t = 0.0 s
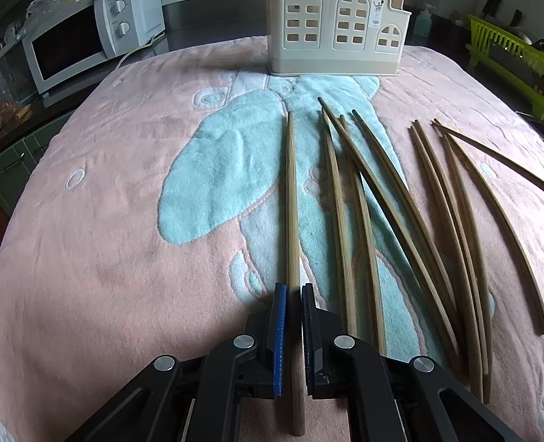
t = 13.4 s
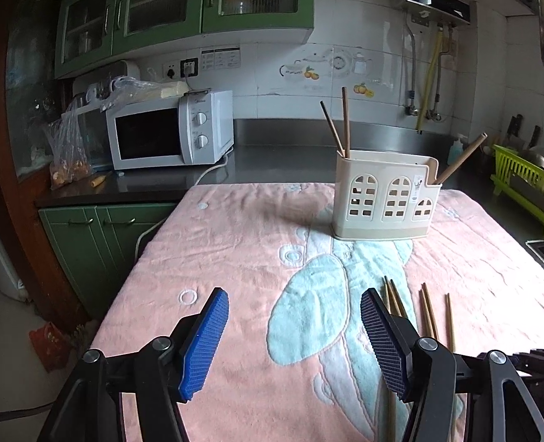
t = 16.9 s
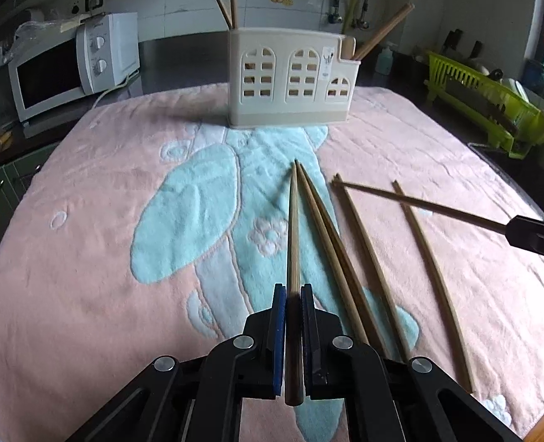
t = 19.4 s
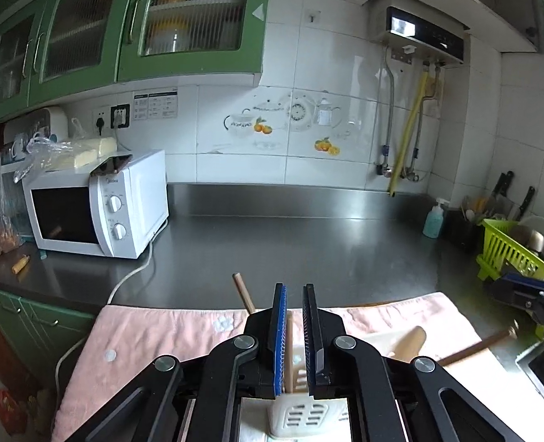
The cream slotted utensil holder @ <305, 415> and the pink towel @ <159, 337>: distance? 30.1 cm
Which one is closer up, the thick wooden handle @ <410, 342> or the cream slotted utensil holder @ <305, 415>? the cream slotted utensil holder
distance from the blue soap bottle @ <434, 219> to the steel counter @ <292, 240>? 58.2 cm
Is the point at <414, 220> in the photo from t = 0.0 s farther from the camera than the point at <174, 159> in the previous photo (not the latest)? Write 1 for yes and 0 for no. 0
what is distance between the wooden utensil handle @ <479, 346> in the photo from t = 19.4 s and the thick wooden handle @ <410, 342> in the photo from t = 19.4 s 9.7 cm
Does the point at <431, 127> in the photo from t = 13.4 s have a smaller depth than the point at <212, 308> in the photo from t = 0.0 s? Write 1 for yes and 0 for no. 0
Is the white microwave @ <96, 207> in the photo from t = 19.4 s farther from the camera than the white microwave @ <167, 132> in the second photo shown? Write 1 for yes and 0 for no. 0
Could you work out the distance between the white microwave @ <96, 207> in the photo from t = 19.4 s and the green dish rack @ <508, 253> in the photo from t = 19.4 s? 111.8 cm
